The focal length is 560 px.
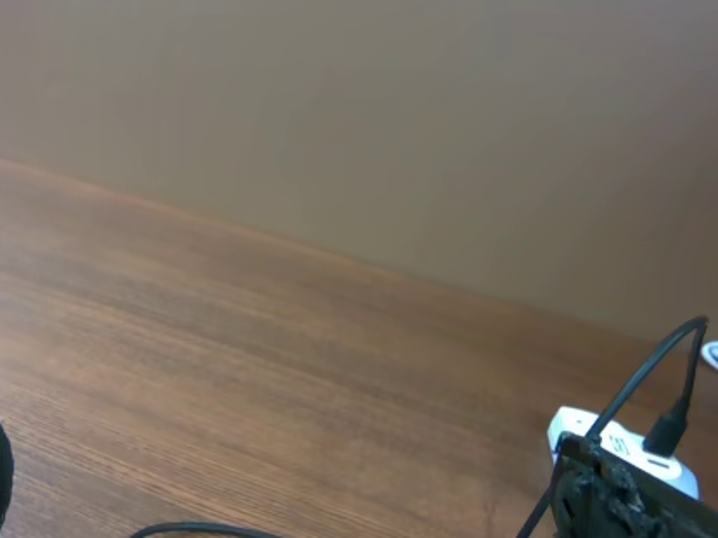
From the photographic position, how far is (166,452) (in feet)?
1.047

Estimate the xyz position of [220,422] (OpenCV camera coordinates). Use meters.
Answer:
(-0.089, 0.098, 0.353)

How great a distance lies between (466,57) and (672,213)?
0.250m

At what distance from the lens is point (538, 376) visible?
51.1 cm

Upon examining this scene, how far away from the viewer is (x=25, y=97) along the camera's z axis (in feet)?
1.979

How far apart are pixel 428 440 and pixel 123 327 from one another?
0.780 feet

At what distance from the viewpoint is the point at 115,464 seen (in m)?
0.301

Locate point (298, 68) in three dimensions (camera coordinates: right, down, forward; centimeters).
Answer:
(-6.2, -20.4, 56.2)

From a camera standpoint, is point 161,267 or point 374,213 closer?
point 161,267

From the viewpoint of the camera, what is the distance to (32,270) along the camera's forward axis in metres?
0.443

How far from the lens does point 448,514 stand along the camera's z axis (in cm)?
34.3

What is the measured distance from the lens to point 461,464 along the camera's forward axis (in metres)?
0.384

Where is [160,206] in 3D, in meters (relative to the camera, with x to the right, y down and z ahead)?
(-0.231, -0.072, 0.625)

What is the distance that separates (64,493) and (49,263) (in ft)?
0.823

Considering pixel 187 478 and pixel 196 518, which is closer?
pixel 196 518

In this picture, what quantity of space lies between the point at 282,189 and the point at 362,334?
0.681 feet

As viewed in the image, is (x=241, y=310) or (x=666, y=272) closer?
(x=241, y=310)

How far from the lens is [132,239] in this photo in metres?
0.539

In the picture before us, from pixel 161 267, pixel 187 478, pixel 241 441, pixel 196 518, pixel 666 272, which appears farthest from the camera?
pixel 666 272

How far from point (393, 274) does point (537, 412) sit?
217mm

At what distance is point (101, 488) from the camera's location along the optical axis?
0.285 meters

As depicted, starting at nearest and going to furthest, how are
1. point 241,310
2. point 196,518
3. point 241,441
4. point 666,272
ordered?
point 196,518, point 241,441, point 241,310, point 666,272

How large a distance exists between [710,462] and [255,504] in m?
0.356
